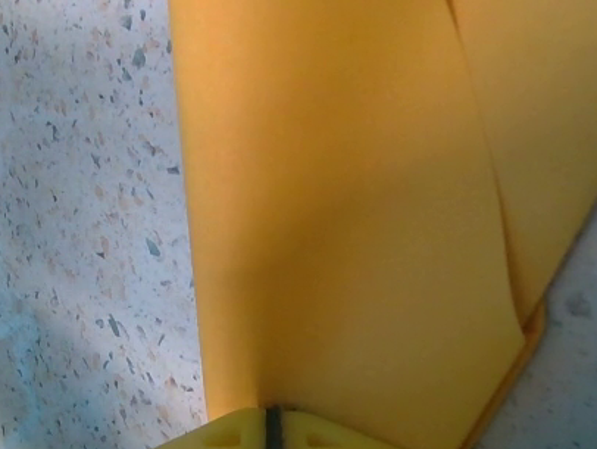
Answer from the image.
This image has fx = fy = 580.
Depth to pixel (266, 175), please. Approx. 0.081 m
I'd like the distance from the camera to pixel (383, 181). Approx. 0.071 m
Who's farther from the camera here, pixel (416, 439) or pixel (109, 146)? Pixel (109, 146)
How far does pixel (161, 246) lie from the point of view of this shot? Approx. 0.108 m
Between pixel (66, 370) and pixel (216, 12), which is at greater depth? Pixel (66, 370)
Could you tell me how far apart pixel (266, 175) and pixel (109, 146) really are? Approx. 0.047 m
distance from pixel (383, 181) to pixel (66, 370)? Approx. 0.112 m
